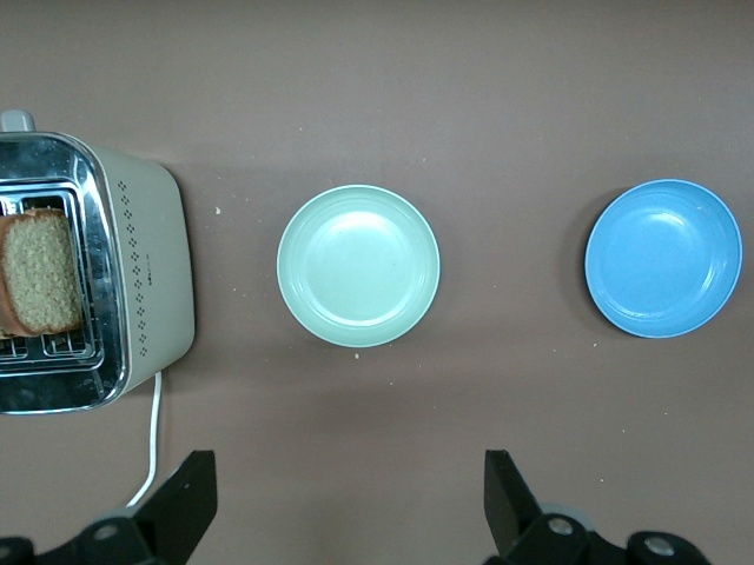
Question: Would a small rightward shift of the gripper, as seen by the wrist camera, take it toward or away from the toaster? Format: JSON
Answer: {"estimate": "away from"}

Question: A person stands in front of the camera, facing it. Which of their hands, left or right, is nearer to the toaster? Format: JSON
Answer: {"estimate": "right"}

